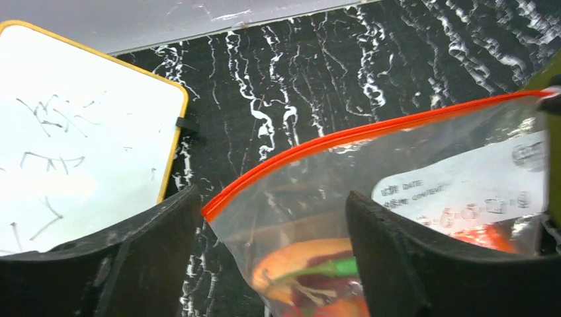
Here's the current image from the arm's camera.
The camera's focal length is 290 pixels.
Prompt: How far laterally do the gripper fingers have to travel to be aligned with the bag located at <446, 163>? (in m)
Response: 0.122 m to the right.

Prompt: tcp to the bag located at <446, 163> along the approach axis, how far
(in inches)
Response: Approximately 1.8 in.

